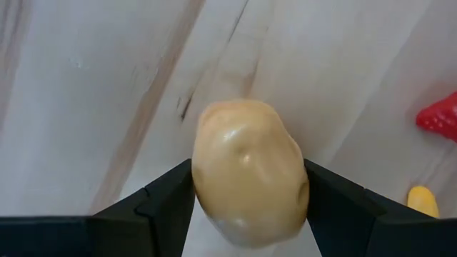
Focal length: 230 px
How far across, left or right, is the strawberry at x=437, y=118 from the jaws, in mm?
82 mm right
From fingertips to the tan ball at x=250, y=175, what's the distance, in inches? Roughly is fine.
around 1 in
